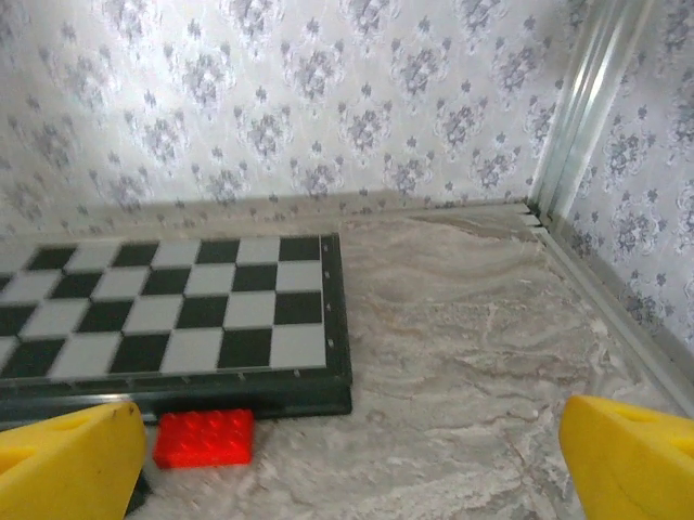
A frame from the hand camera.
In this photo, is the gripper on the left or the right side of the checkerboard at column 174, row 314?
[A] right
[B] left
A
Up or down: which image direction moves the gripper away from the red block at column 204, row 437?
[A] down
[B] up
B
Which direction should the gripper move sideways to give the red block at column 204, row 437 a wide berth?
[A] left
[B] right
B
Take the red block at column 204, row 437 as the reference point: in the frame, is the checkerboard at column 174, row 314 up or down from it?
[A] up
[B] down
A
